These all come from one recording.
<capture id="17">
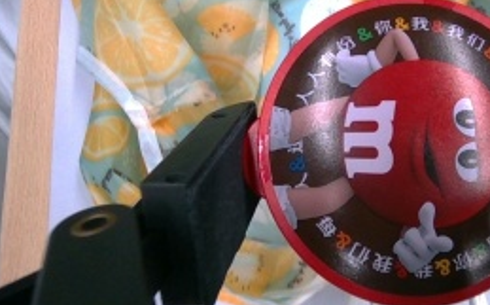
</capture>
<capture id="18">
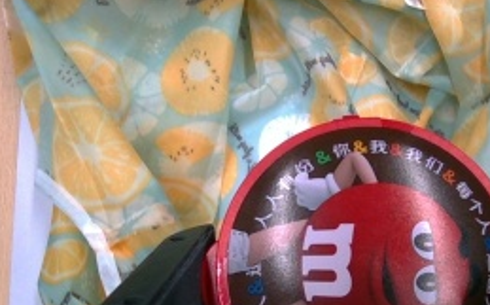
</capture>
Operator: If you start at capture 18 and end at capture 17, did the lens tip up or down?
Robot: down
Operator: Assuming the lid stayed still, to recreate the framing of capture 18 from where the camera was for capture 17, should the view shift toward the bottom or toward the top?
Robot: toward the top
